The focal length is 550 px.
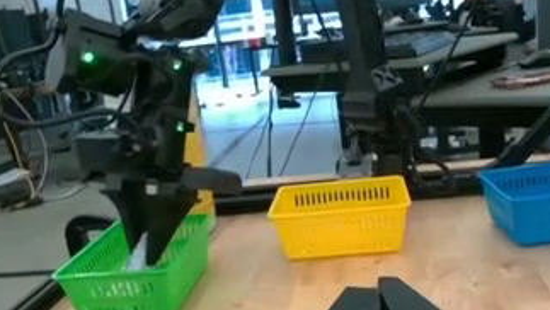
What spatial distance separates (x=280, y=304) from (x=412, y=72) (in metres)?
0.635

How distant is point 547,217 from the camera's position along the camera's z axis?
1.741ft

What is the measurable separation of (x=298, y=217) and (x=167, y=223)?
0.136m

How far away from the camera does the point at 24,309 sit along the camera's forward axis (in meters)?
0.554

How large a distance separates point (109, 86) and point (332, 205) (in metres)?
0.303

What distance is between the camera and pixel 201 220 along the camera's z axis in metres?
0.617

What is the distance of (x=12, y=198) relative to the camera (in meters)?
4.037

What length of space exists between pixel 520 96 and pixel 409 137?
0.253 m

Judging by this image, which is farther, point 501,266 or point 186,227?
point 186,227

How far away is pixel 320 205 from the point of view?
2.237 ft

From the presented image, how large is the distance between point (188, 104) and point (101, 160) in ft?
0.329

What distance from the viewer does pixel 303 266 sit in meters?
0.582

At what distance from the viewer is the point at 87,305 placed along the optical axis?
519 mm

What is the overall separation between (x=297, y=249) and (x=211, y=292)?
102mm

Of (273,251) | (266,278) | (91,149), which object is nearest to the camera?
(91,149)

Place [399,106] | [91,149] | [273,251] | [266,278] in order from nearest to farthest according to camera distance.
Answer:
[91,149] < [266,278] < [273,251] < [399,106]

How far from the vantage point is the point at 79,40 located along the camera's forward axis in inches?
19.31

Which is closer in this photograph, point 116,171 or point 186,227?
point 116,171

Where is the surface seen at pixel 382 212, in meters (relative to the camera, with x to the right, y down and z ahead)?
(0.112, 0.060, 0.567)

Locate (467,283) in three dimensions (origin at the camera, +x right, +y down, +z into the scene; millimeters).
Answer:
(179, 119, 491)

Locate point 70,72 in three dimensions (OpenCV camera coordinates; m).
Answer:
(-0.169, -0.068, 0.480)

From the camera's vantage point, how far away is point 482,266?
1.692 ft
